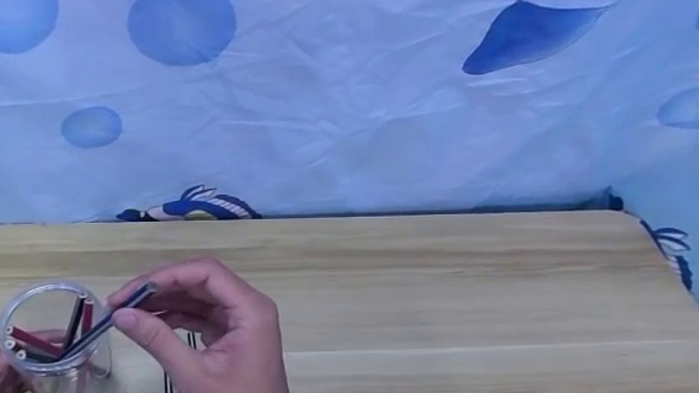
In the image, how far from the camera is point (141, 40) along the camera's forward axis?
0.46m

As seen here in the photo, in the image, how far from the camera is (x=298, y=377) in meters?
0.55

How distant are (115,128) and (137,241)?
0.532 ft

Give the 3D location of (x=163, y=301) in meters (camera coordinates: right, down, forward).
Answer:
(-0.113, 0.072, 0.337)

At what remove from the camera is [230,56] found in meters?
0.49

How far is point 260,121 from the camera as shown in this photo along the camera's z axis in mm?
563

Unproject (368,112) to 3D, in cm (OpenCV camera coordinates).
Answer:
(1.5, -9.0, 58.4)

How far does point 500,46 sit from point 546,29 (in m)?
0.04

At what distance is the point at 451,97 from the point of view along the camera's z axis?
0.59m

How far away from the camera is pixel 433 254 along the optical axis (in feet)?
2.24

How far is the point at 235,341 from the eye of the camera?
1.001 ft

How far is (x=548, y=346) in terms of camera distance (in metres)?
0.63

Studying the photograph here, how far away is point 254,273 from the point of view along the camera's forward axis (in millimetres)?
602

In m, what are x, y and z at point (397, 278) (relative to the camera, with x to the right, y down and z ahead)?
(0.049, 0.098, 0.641)
